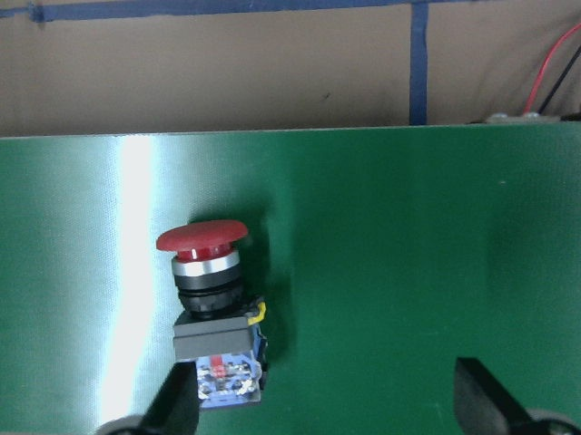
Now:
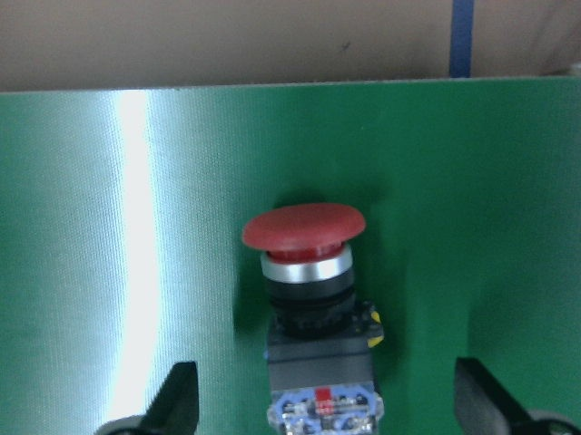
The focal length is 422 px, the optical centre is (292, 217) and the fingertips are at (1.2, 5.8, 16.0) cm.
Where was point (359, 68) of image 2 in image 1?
[337, 112]
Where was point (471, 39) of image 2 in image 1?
[426, 91]
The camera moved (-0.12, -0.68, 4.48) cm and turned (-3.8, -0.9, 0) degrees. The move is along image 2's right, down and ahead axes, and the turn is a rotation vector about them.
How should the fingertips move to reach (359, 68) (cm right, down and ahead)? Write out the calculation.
Match in image 1: (337, 112)
Lens distortion: small
Without the rotation = (337, 112) rotated by (3.8, 0.9, 0) degrees = (345, 82)
Parallax in x = 345 - 359 = -14 px
Pixels from centre = 345 - 292 = 53 px
Depth = (focal length · move right - pixels from centre · move ahead) / parallax = (422 · (-0.12) - 53 · 4.48) / (-14) = (-50.64 - 237.44) / (-14) = -288.08 / (-14) = 20.6 cm
Right of the camera = (x - centre x) · depth / focal length = (359 - 292) · 20.6 / 422 = 3.3 cm
Down from the camera = (y - centre y) · depth / focal length = (68 - 217) · 20.6 / 422 = -7.3 cm
From the fingertips = (right, down, depth) - fingertips = (3.3, -7.3, 20.6) - (1.2, 5.8, 16.0) = (2.1, -13.1, 4.6) cm
Between the fingers? no
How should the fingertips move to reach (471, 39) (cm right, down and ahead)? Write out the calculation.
Match in image 1: (426, 91)
Lens distortion: small
Without the rotation = (426, 91) rotated by (3.8, 0.9, 0) degrees = (436, 59)
Parallax in x = 436 - 471 = -35 px
Pixels from centre = 436 - 292 = 144 px
Depth = (focal length · move right - pixels from centre · move ahead) / parallax = (422 · (-0.12) - 144 · 4.48) / (-35) = (-50.64 - 645.12) / (-35) = -695.76 / (-35) = 19.9 cm
Right of the camera = (x - centre x) · depth / focal length = (471 - 292) · 19.9 / 422 = 8.4 cm
Down from the camera = (y - centre y) · depth / focal length = (39 - 217) · 19.9 / 422 = -8.4 cm
From the fingertips = (right, down, depth) - fingertips = (8.4, -8.4, 19.9) - (1.2, 5.8, 16.0) = (7.2, -14.2, 3.9) cm
Between the fingers? no
